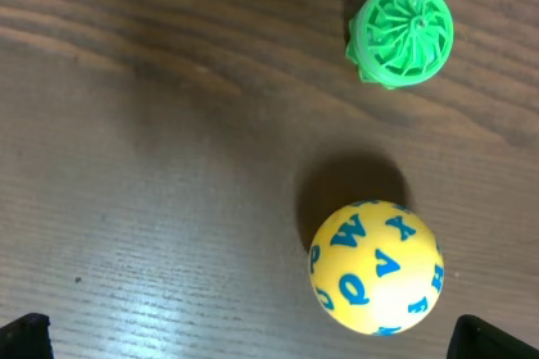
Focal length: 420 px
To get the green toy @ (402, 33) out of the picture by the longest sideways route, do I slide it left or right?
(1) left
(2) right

(1)

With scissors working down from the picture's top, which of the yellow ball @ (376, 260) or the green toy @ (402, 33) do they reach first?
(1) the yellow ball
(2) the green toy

(2)

